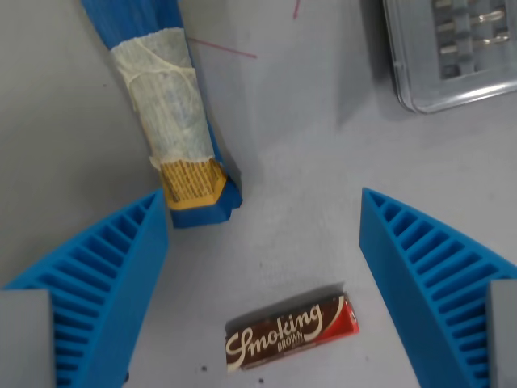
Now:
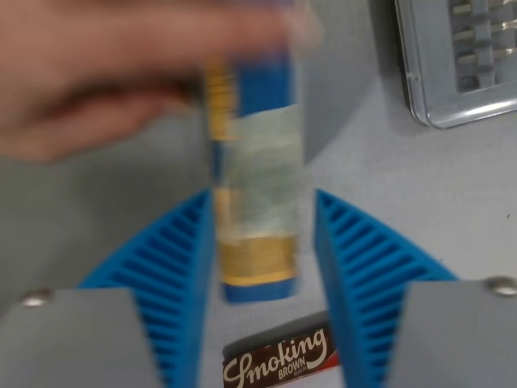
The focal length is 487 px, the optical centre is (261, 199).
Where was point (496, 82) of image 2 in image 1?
[475, 69]
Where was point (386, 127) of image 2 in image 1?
[376, 113]
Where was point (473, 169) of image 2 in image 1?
[457, 152]
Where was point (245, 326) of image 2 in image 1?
[246, 303]
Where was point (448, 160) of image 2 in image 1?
[434, 144]
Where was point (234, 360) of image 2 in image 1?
[236, 334]
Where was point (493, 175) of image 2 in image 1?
[476, 157]
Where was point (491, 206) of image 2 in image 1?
[474, 187]
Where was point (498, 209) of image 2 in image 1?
[481, 190]
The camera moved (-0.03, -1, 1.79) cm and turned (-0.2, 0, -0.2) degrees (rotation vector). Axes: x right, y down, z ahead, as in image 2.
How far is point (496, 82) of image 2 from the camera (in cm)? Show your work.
In image 1: (475, 69)
Lens distortion: small
Without the rotation = (475, 69) rotated by (0.2, 0, 0.2) degrees = (476, 68)
Disparity in x = 476 - 496 = -20 px
Pixels from centre = 476 - 261 = 215 px
Depth = (focal length × move right - pixels from centre × move ahead) / disparity = (487 × (-0.03) - 215 × 1.79) / (-20) = (-14.61 - 384.85) / (-20) = -399.46 / (-20) = 20.0 cm
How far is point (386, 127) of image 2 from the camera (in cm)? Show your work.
In image 1: (376, 113)
Lens distortion: small
Without the rotation = (376, 113) rotated by (0.2, 0, 0.2) degrees = (376, 112)
Disparity in y = 112 - 127 = -15 px
Pixels from centre = 112 - 199 = -87 px
Depth = (focal length × move down - pixels from centre × move ahead) / disparity = (487 × (-1) - (-87) × 1.79) / (-15) = (-487 - (-155.73)) / (-15) = -331.27 / (-15) = 22.1 cm
